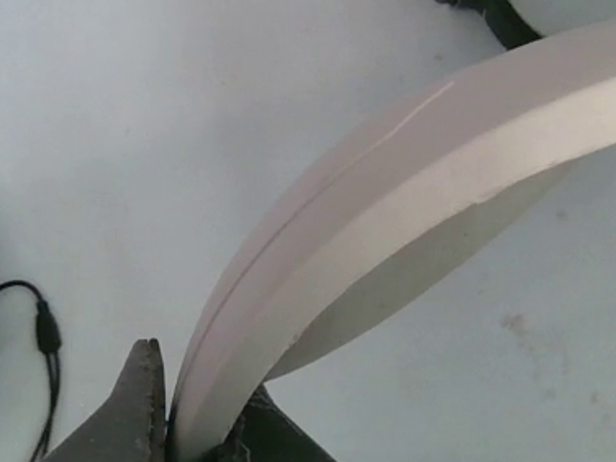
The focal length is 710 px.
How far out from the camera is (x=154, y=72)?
516 mm

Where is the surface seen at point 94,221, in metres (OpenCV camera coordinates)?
(-0.145, -0.006, 0.462)

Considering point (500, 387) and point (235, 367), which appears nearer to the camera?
point (235, 367)

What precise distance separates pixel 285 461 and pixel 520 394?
0.32 m

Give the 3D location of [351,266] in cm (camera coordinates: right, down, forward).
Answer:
(0.5, 0.4, 8.8)

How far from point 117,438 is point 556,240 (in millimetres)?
361

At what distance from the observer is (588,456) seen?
1.171 feet

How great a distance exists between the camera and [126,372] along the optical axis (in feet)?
0.40

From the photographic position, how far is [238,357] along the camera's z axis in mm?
91

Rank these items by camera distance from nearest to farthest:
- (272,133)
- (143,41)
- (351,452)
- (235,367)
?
(235,367)
(351,452)
(272,133)
(143,41)

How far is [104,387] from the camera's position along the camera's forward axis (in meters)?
0.41

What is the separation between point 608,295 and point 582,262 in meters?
0.02

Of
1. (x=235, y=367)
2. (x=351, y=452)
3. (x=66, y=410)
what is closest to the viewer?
(x=235, y=367)

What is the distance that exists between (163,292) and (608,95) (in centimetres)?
37.3

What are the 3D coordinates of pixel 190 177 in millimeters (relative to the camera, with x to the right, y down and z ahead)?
(-80, -35, 468)

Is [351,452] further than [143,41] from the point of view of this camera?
No

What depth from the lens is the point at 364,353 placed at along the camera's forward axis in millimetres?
395

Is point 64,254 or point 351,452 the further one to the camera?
point 64,254

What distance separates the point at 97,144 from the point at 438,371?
28.0 centimetres

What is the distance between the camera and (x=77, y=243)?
456 millimetres

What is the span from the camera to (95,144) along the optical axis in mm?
493

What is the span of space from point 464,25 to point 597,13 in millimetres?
78

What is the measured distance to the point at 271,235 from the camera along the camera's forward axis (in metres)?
0.10
